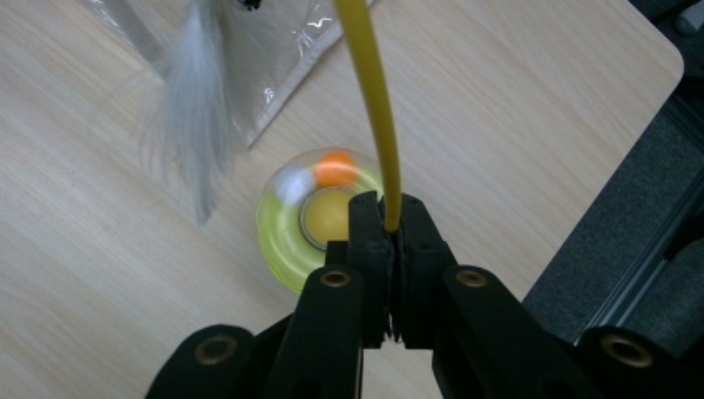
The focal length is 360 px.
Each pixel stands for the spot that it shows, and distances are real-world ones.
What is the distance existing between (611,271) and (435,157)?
100.3 centimetres

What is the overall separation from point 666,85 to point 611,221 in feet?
2.730

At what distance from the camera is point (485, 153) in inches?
12.24

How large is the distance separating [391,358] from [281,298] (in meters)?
0.101

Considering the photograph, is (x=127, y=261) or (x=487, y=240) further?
(x=487, y=240)

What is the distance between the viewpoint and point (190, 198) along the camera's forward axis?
0.278 meters

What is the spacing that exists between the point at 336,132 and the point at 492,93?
14.2 centimetres

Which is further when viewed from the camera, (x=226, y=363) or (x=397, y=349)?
(x=397, y=349)

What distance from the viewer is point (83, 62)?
0.895 ft

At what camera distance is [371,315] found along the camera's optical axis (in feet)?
0.271

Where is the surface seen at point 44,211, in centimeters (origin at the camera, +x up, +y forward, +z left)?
(-0.9, 26.4, 22.7)

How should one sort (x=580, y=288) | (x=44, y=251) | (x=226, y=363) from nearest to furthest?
(x=226, y=363) → (x=44, y=251) → (x=580, y=288)

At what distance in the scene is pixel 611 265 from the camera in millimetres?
1015

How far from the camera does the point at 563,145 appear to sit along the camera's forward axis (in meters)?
0.321

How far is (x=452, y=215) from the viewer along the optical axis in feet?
0.997

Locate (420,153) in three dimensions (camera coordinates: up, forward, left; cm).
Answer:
(3.8, 30.3, -5.8)

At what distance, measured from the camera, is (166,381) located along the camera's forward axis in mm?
50

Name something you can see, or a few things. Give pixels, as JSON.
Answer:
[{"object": "thin yellow wand", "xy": [371, 92]}]
